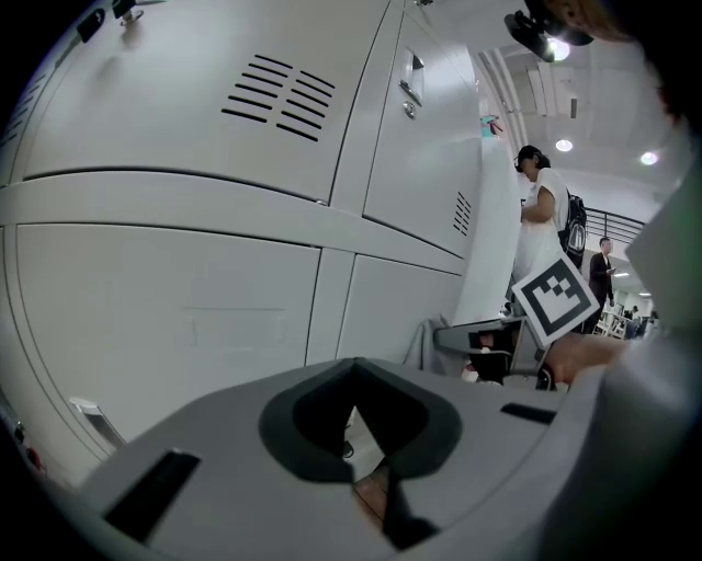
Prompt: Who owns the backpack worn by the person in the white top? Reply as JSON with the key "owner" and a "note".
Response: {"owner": null, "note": "The photo can't show who owns the backpack."}

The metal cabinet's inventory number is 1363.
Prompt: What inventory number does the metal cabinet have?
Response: It's 1363.

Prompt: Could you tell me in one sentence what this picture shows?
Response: A fisheye view from a gripper shows pale metal cabinets on the left, with a black-and-white square marker and a few people in a bright indoor space on the right.

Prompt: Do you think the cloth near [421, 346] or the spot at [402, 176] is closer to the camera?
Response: The spot at [402, 176]

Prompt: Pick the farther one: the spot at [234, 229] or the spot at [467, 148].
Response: The spot at [467, 148]

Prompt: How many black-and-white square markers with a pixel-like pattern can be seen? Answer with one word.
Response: One

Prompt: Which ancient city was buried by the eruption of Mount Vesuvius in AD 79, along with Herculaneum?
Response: Pompeii

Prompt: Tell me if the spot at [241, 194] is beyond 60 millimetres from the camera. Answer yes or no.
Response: Yes

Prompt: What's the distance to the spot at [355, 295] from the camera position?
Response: 147 millimetres

